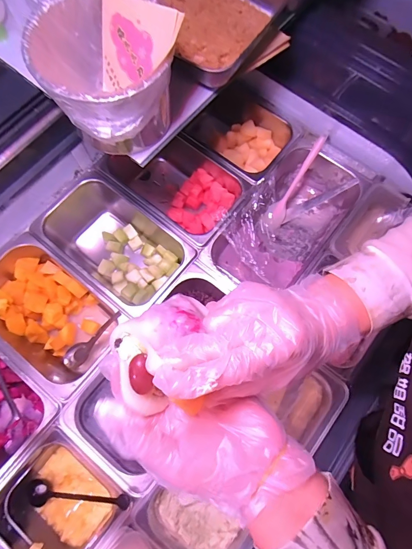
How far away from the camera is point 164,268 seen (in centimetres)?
63.9

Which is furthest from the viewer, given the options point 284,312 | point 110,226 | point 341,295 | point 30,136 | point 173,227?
point 110,226

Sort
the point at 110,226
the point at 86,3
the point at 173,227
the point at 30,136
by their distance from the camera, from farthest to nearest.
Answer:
the point at 110,226, the point at 173,227, the point at 30,136, the point at 86,3

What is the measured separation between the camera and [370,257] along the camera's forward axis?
0.971ft

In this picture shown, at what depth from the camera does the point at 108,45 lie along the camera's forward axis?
1.265 feet

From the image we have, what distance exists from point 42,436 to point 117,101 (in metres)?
0.473

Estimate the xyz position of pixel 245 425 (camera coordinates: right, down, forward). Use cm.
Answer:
(3.1, 11.8, 25.4)

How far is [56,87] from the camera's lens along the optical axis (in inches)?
12.83

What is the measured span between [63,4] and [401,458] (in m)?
0.557

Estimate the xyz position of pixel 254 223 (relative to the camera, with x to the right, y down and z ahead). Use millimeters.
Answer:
(93, -97, 618)

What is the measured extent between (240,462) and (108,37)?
454 mm

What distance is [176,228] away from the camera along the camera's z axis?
0.583 meters

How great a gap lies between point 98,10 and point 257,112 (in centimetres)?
36.3

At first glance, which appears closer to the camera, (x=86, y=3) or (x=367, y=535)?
(x=367, y=535)

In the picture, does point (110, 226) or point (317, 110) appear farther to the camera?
point (110, 226)

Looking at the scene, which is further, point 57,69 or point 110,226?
point 110,226

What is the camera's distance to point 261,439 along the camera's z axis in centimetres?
24.4

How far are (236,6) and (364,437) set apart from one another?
0.619 meters

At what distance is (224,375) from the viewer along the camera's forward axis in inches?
8.45

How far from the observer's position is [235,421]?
0.854 ft

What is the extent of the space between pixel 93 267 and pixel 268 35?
49.6cm

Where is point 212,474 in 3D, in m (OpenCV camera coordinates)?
(0.005, 0.138, 0.226)

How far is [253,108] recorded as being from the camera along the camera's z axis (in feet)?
2.152
